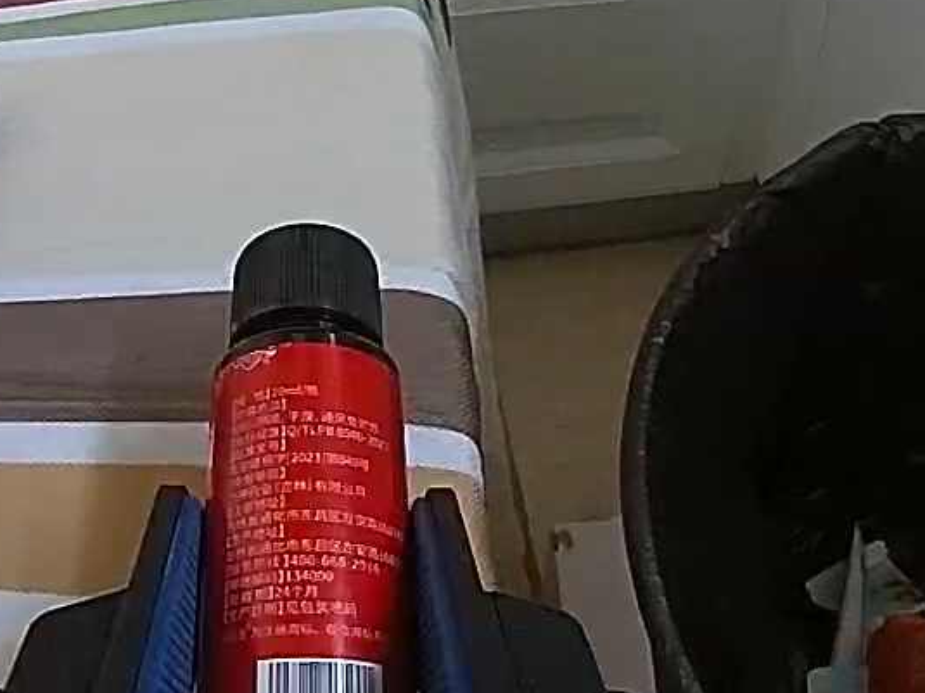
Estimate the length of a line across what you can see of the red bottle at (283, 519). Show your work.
True size ≈ 2.3 cm
Edges: (203, 521), (410, 517)
Size in the image = √((410 - 203)² + (521 - 517)²) = 207 px
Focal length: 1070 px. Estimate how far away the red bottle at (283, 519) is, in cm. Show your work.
Depth = focal length × true size / size in the image = 1070 × 2.3 / 207 = 11.9 cm
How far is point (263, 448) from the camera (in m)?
0.116
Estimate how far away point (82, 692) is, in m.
0.085
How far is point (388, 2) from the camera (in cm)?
25.7
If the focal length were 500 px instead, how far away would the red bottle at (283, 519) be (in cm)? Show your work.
Depth = focal length × true size / size in the image = 500 × 2.3 / 207 = 5.6 cm
